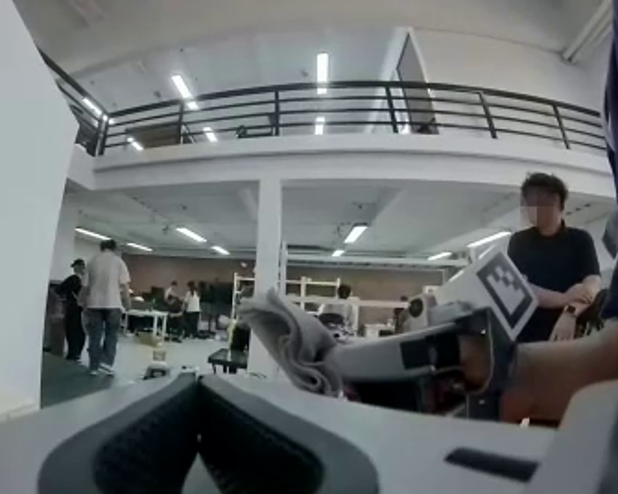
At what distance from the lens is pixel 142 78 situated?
3946 millimetres

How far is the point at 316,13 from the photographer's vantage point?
128.03 inches

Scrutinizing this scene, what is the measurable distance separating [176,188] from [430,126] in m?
3.127

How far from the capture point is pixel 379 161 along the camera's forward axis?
2919 millimetres

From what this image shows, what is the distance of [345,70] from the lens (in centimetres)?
461.1

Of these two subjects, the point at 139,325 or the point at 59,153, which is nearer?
the point at 59,153

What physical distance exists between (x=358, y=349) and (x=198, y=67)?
5305 mm

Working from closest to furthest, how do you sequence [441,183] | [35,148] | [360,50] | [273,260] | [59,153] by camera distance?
1. [35,148]
2. [59,153]
3. [273,260]
4. [441,183]
5. [360,50]

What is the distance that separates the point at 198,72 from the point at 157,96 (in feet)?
3.342

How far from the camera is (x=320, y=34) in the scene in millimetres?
3895

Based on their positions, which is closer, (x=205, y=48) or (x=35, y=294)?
(x=35, y=294)

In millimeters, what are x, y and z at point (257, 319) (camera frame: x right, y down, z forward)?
(-38, 58, 216)

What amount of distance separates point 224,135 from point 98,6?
3.282 metres

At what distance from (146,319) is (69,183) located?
3579mm

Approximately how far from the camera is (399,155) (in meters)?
2.941

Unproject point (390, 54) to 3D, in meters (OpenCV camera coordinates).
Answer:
(1.535, -3.068, 4.293)

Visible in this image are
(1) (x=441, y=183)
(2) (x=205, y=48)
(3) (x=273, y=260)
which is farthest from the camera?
(2) (x=205, y=48)

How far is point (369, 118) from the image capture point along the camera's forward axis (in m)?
3.328

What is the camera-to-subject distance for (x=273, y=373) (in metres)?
2.445

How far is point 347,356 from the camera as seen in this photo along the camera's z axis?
210 millimetres

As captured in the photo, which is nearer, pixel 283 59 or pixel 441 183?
pixel 441 183

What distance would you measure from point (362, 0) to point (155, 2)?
2.997 metres

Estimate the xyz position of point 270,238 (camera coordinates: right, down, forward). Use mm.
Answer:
(-362, -80, 2697)
